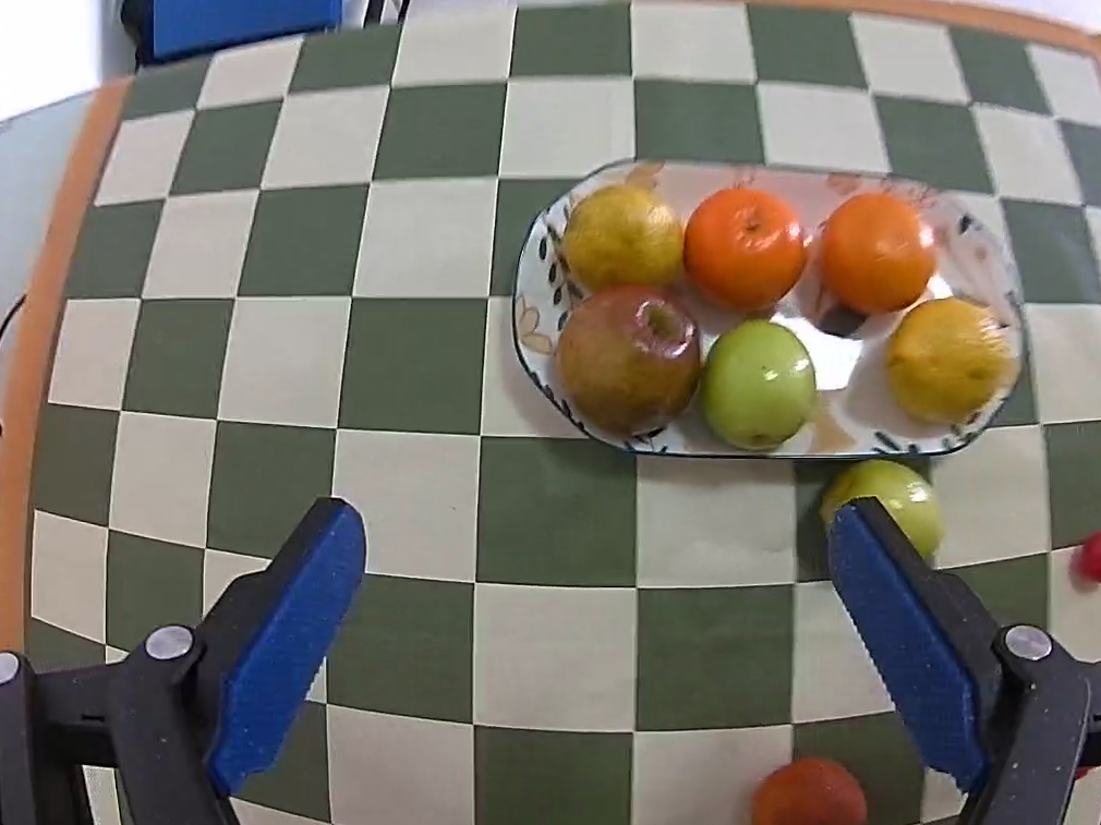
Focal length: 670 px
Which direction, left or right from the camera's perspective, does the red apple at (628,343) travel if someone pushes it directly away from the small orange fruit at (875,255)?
Left
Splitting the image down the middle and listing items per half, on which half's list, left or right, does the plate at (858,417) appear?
Right
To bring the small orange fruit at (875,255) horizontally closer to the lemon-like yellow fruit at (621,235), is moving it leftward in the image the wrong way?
No
